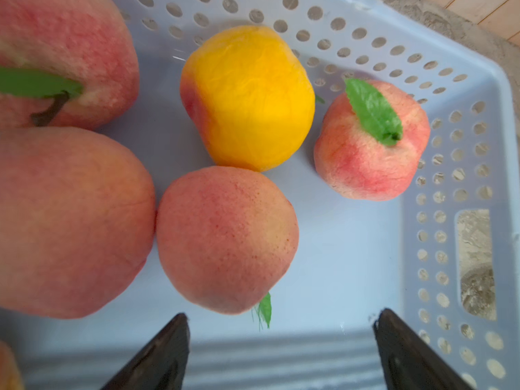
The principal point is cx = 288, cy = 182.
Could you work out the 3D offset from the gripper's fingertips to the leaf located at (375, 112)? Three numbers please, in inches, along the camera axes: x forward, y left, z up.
(1.4, -2.0, 3.6)
